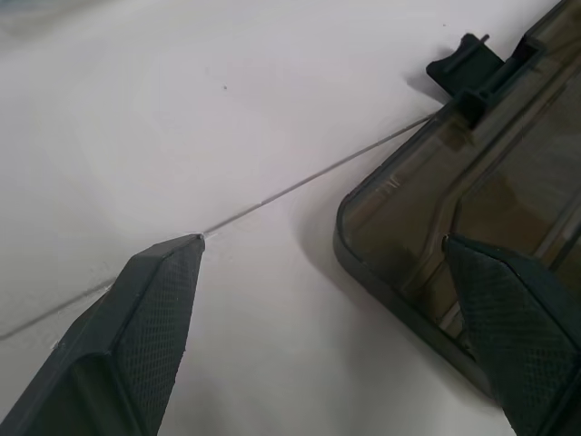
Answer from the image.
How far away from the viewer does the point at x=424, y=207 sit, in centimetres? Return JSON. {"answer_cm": 12.2}
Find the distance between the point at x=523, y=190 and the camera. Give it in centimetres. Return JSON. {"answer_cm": 12.6}
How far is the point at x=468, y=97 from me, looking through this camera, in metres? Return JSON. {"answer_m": 0.136}
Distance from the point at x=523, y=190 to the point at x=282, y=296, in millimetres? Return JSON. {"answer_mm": 93}
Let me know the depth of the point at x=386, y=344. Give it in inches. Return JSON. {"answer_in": 4.1}
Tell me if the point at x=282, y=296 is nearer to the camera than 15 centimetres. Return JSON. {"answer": true}
